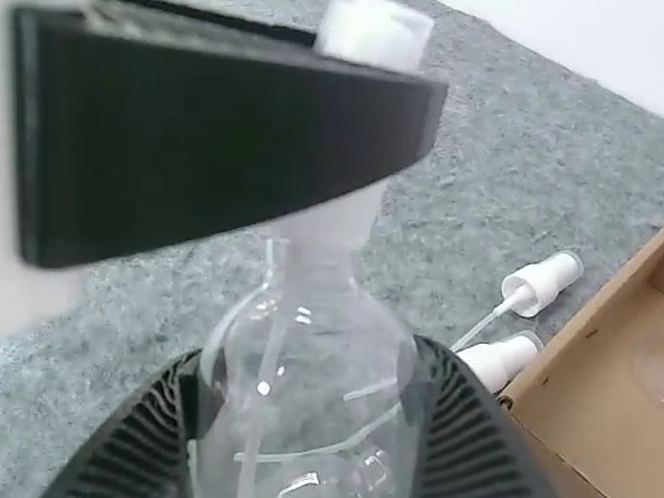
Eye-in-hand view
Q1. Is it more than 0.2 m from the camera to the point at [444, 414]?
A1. no

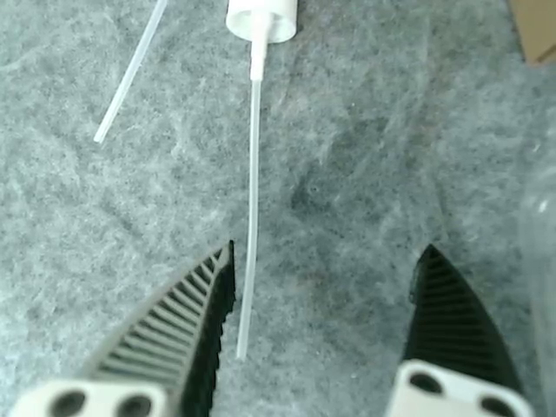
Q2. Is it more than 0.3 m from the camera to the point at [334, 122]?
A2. no

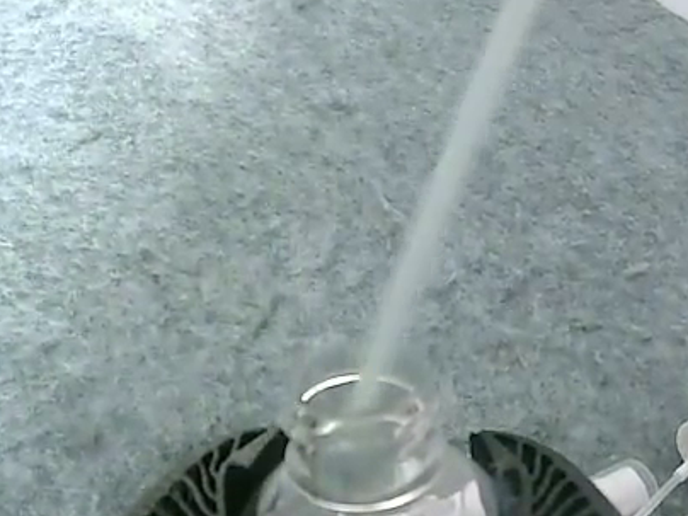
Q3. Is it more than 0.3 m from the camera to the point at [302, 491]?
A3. no

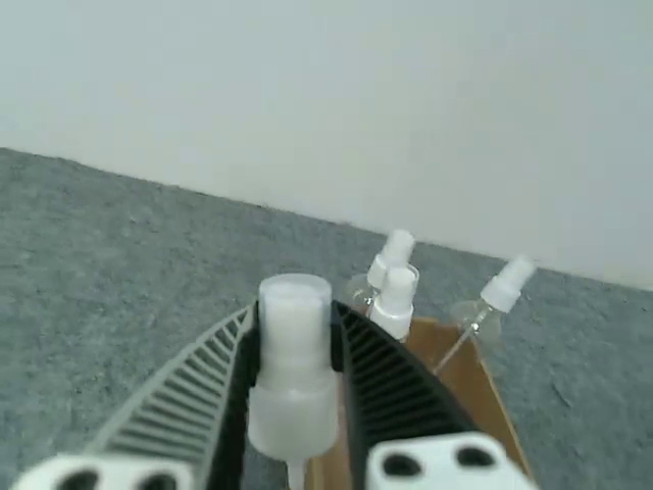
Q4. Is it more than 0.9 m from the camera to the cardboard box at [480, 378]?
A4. no

